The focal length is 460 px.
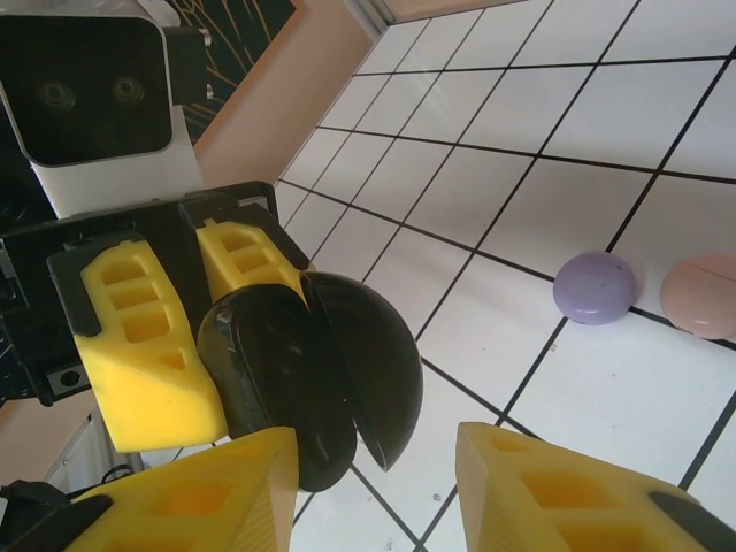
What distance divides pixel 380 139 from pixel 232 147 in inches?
10.49

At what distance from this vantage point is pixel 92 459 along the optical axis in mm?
633

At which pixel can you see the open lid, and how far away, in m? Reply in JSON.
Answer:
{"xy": [374, 351], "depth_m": 0.097}

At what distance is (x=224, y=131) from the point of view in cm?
69.0

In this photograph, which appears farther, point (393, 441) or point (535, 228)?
point (535, 228)

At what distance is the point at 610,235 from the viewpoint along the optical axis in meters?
0.31

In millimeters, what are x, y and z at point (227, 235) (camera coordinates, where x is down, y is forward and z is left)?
(-15, 145, 45)

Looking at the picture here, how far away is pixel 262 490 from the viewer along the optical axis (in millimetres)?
67

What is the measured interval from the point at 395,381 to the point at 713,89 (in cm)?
35.9

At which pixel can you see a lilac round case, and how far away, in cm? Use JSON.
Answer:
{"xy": [593, 288], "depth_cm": 28.2}

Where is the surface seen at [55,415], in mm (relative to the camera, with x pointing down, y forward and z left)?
(207, 689, 478)

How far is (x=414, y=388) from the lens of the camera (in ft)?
0.33

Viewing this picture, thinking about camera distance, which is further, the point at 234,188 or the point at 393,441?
the point at 234,188

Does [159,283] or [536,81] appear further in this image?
[536,81]

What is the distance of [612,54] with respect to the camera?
390mm

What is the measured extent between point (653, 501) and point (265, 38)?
0.76 m

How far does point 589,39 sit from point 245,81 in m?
0.48

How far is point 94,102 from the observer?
128 mm

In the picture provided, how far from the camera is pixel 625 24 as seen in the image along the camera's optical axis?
40.0 cm
